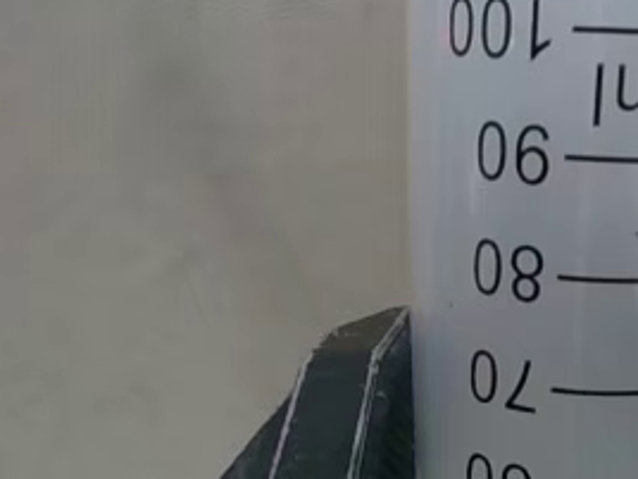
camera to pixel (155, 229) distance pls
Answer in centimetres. 12.1 cm
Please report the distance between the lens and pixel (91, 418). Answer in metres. 0.129 m
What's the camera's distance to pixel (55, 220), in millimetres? 124 mm
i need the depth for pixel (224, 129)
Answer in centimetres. 11.6 cm
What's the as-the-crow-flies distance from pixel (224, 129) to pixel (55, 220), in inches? 1.0 in
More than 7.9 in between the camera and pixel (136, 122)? no
